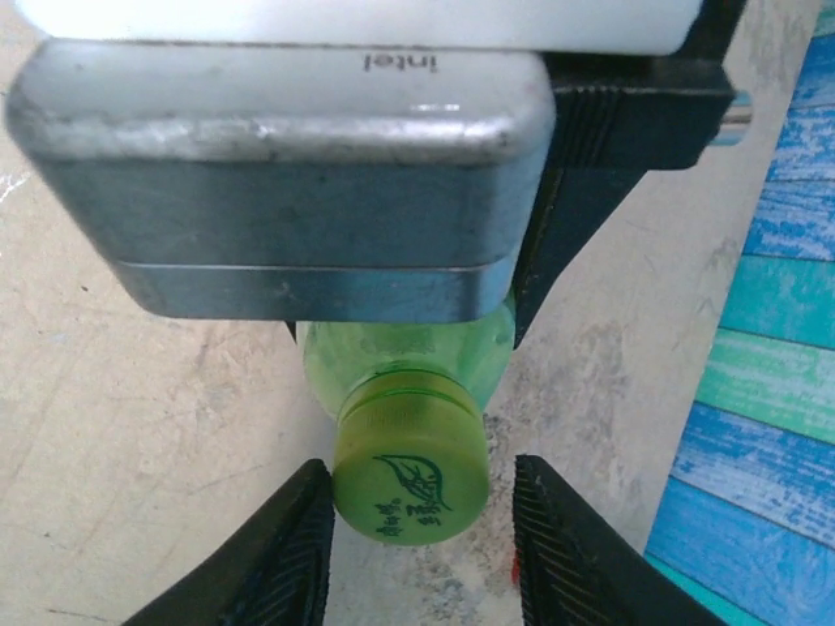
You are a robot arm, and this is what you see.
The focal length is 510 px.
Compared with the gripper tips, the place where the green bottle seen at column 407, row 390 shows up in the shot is higher.
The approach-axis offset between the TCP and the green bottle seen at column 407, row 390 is 0.9 cm.
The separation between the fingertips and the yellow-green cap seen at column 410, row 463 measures 0.9 cm.
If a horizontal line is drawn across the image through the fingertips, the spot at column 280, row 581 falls below it.
